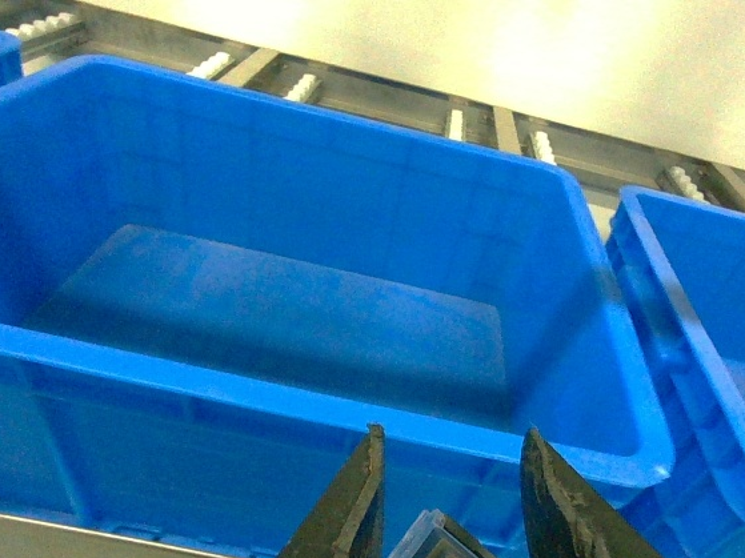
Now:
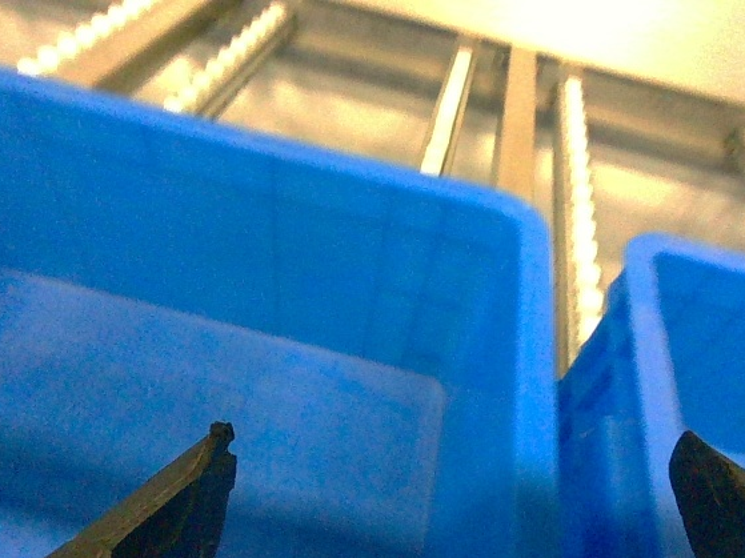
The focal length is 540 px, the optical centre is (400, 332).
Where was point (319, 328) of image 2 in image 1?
[415, 267]
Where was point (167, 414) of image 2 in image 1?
[320, 321]
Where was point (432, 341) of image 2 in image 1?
[495, 270]
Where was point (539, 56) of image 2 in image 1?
[514, 114]
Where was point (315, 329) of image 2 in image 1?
[411, 269]
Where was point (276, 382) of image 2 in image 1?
[387, 304]
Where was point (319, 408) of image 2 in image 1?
[419, 319]
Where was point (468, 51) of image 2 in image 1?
[459, 110]
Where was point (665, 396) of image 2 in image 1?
[656, 250]
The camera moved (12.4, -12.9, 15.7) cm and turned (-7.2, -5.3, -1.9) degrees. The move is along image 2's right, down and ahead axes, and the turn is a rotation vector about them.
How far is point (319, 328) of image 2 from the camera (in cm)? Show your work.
Match in image 1: (415, 267)
Lens distortion: small
Corrected for the turn = (415, 267) rotated by (7.2, 5.3, 1.9) degrees = (470, 197)
Parallax in x = 470 - 319 = 151 px
Pixels from centre = 470 - 400 = 70 px
Depth = (focal length × move right - pixels from centre × move ahead) / parallax = (540 × 12.4 - 70 × 15.7) / 151 = (6696 - 1099) / 151 = 5597 / 151 = 37.1 cm
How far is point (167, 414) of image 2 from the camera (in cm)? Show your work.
Match in image 1: (320, 321)
Lens distortion: small
Corrected for the turn = (320, 321) rotated by (7.2, 5.3, 1.9) degrees = (372, 251)
Parallax in x = 372 - 167 = 205 px
Pixels from centre = 372 - 400 = -28 px
Depth = (focal length × move right - pixels from centre × move ahead) / parallax = (540 × 12.4 - (-28) × 15.7) / 205 = (6696 - (-439.6)) / 205 = 7135.6 / 205 = 34.8 cm
